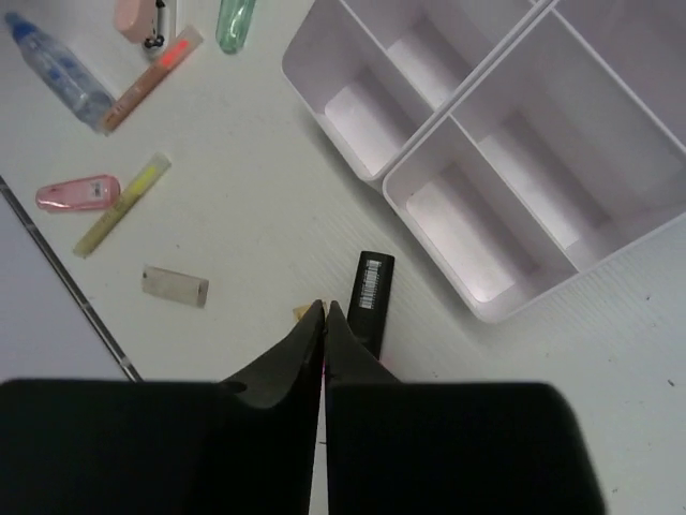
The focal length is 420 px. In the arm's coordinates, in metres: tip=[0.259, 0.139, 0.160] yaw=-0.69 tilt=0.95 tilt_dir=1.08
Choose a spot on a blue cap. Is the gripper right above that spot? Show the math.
Blue cap: pixel (19, 27)
Where the gripper would land: (390, 294)
Offset right in the image ≈ -0.320 m
Offset up in the image ≈ 0.225 m
Image right, in the arm's axes = (cos(yaw), sin(yaw)) = (cos(-0.69), sin(-0.69)) = (0.771, -0.637)
Image up, in the arm's axes = (-sin(yaw), cos(yaw)) = (0.637, 0.771)
Move = offset right × image right + offset up × image up = -0.320 × (0.771, -0.637) + 0.225 × (0.637, 0.771) = (-0.103, 0.377) m
New position = tip + move = (0.259, 0.139) + (-0.103, 0.377) = (0.156, 0.516) m
Distance to move = √((-0.103)² + 0.377²) = 0.391 m
Lined up (within 0.02 m)? 0.391 ≥ 0.02, so no
